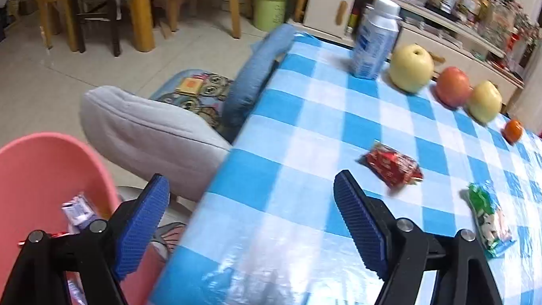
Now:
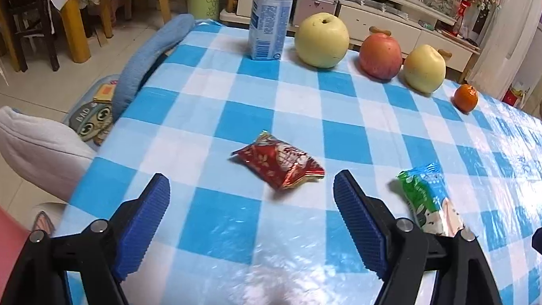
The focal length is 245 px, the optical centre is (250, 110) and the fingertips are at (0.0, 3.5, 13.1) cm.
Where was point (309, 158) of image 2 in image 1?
[417, 165]
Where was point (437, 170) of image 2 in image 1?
[491, 186]
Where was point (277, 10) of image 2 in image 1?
[385, 39]
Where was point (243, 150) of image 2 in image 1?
[370, 154]
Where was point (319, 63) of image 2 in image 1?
[408, 88]
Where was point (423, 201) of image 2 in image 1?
[483, 206]
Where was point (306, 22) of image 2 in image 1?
[402, 51]
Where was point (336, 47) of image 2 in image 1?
[423, 76]
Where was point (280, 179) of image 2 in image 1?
[397, 179]
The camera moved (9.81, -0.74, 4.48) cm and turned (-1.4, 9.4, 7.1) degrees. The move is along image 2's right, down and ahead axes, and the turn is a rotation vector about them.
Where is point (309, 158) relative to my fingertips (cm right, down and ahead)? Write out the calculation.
Match in image 1: (417, 165)
Lens distortion: too large to triangulate
Depth by eye ≈ 19.7 cm
Right of the camera ≈ 4.9 cm
Down from the camera ≈ 4.0 cm
Offset = (right, down, depth) - fingertips = (4.9, 4.0, 19.7) - (0.0, 3.5, 13.1) = (4.9, 0.5, 6.6) cm
Is that point where the fingertips would close? no
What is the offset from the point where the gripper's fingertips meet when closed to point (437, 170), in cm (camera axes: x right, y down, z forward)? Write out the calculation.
Match in image 1: (491, 186)
Lens distortion: too large to triangulate
Depth by eye ≈ 19.9 cm
Right of the camera ≈ 19.9 cm
Down from the camera ≈ 6.4 cm
Offset = (right, down, depth) - fingertips = (19.9, 6.4, 19.9) - (0.0, 3.5, 13.1) = (19.9, 2.9, 6.8) cm
Is that point where the fingertips would close? no
